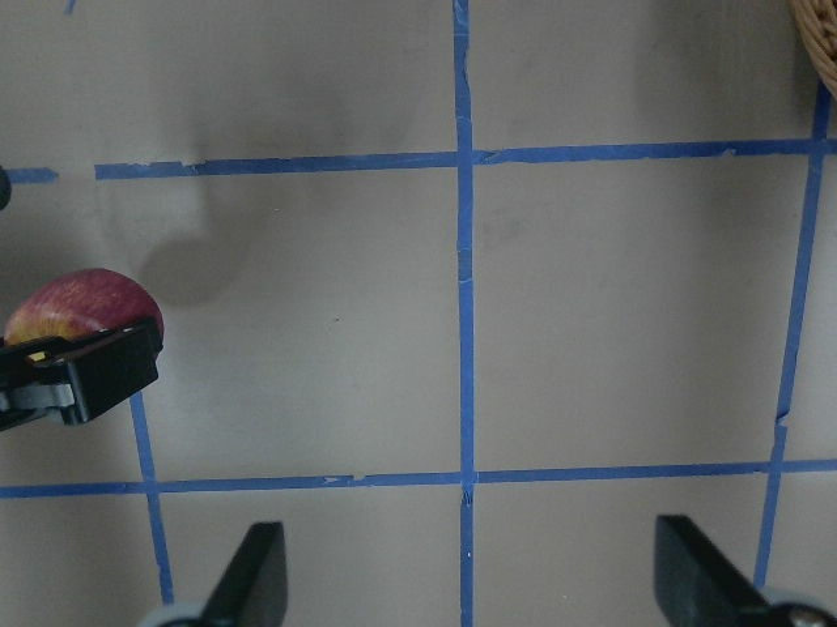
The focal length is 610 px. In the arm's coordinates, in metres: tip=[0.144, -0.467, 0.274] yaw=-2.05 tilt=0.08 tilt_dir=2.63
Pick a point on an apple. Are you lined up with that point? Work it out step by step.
Apple: pixel (85, 301)
Where the gripper would land: (439, 318)
Offset right in the image: about -0.195 m
Offset up in the image: about 0.035 m
Image right, in the arm's axes = (cos(yaw), sin(yaw)) = (cos(-2.05), sin(-2.05)) = (-0.461, -0.887)
Image up, in the arm's axes = (-sin(yaw), cos(yaw)) = (0.887, -0.461)
Move = offset right * image right + offset up * image up = -0.195 * (-0.461, -0.887) + 0.035 * (0.887, -0.461) = (0.121, 0.157) m
New position = tip + move = (0.144, -0.467) + (0.121, 0.157) = (0.265, -0.310) m
Length of the move = sqrt(0.121^2 + 0.157^2) = 0.198 m
Lined up (within 0.02 m)? 0.198 >= 0.02, so no
